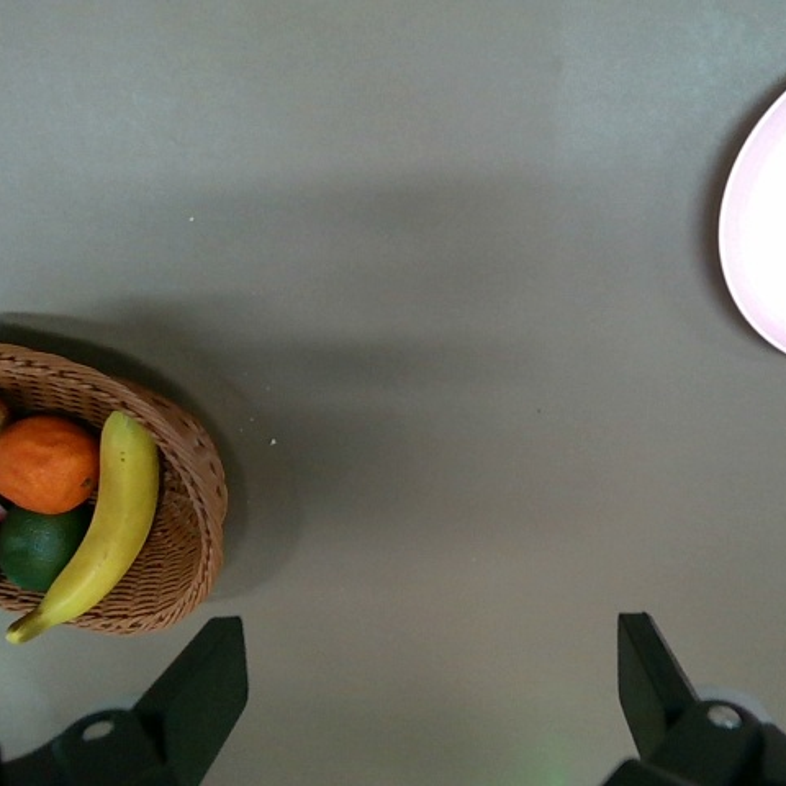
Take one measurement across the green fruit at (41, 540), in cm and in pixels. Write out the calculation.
Physical size ≈ 5.8 cm
Edge pixels: (4, 522), (73, 556)
Size in pixels = √((73 - 4)² + (556 - 522)²) = 77 px
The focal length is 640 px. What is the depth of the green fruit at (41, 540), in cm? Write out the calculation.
Distance from the camera = focal length × physical size / size in pixels = 640 × 5.8 / 77 = 48.2 cm
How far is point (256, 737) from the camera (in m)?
0.64
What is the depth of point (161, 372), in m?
0.50
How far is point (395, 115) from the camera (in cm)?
41.1
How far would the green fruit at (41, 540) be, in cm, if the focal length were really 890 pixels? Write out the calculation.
Distance from the camera = focal length × physical size / size in pixels = 890 × 5.8 / 77 = 67.0 cm
